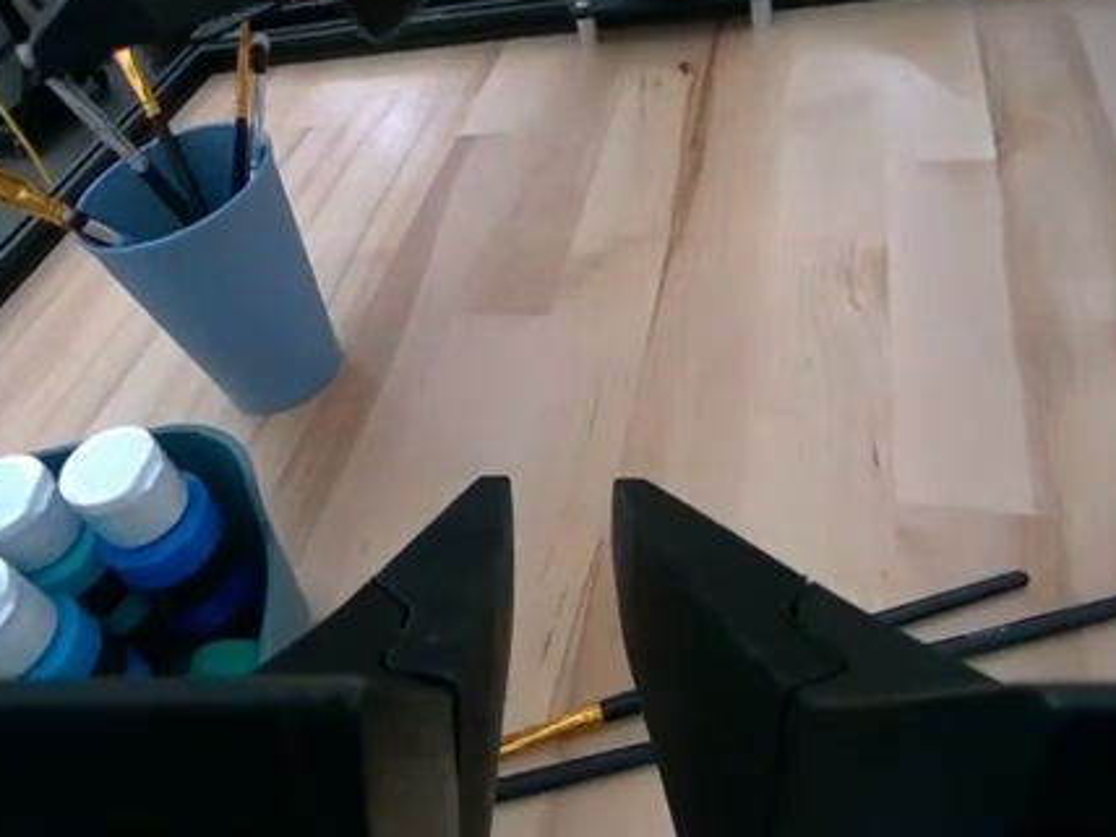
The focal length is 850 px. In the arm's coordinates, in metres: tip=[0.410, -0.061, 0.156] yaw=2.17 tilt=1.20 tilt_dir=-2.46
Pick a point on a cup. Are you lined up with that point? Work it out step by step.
Cup: at (215, 269)
Where the gripper would land if lowered straight down: below the picture
Offset right in the picture ≈ -0.129 m
Offset up in the picture ≈ 0.190 m
Picture right, in the arm's axes = (cos(yaw), sin(yaw)) = (cos(2.17), sin(2.17)) = (-0.564, 0.826)
Picture up, in the arm's axes = (-sin(yaw), cos(yaw)) = (-0.826, -0.564)
Move = offset right × picture right + offset up × picture up = -0.129 × (-0.564, 0.826) + 0.190 × (-0.826, -0.564) = (-0.084, -0.214) m
Target = tip + move = (0.410, -0.061) + (-0.084, -0.214) = (0.326, -0.275) m
Distance to move = √((-0.084)² + (-0.214)²) = 0.230 m
Lined up (within 0.02 m)? 0.230 ≥ 0.02, so no
